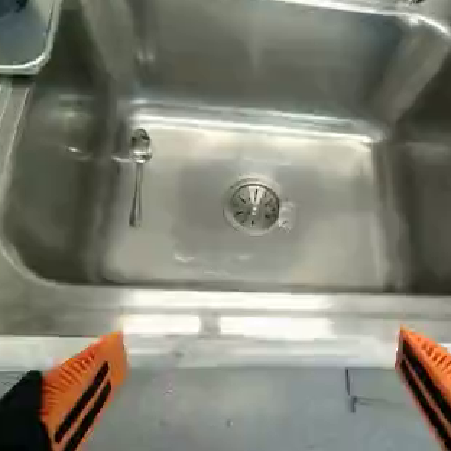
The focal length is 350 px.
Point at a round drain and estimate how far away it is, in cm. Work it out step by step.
Location: (252, 203)
Opposite edges: (225, 198), (278, 215)
Size in pixels = √((278 − 225)² + (215 − 198)²) = 56 px
Actual size ≈ 9.3 cm
Distance = focal length × actual size ÷ size in pixels = 350 × 9.3 ÷ 56 = 58.1 cm
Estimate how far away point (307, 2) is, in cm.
46.6
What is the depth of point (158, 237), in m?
0.548
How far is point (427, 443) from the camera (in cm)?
113.3
